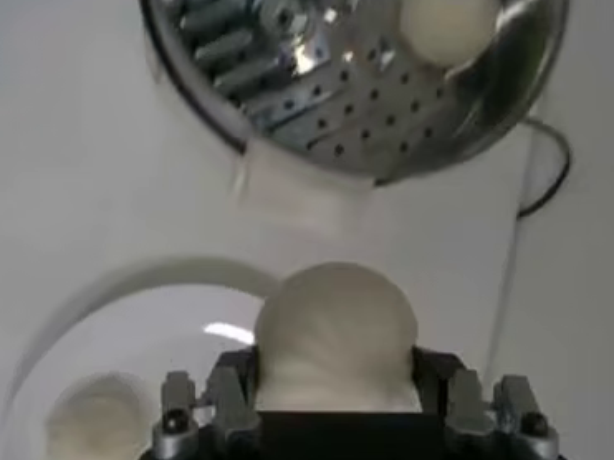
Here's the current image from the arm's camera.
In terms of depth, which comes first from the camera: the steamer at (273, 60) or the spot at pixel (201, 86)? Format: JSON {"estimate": "spot at pixel (201, 86)"}
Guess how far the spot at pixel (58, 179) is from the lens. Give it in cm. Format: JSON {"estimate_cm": 49.0}
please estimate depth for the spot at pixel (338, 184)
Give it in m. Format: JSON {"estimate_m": 0.356}
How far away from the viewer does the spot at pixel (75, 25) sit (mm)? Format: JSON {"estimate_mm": 498}
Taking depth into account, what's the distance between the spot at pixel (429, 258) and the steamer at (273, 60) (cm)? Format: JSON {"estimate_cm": 29.6}
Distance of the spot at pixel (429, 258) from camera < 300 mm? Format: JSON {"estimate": false}
